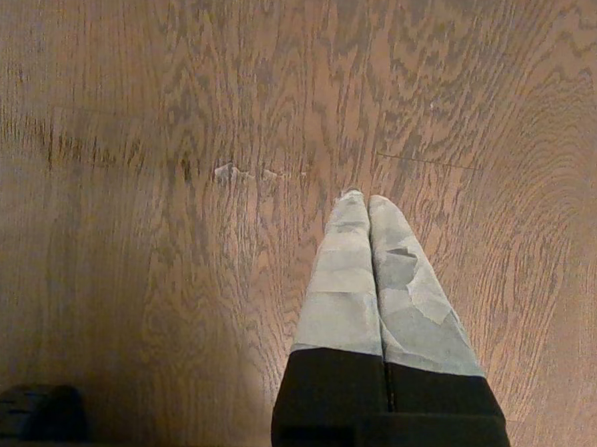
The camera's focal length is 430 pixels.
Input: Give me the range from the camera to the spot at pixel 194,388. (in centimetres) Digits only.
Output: 57.2
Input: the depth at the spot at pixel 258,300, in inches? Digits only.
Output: 21.6
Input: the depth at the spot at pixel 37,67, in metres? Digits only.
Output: 0.519
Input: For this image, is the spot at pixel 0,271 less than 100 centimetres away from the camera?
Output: yes
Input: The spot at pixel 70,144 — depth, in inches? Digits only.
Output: 20.9
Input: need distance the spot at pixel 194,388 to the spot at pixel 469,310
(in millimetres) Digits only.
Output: 372
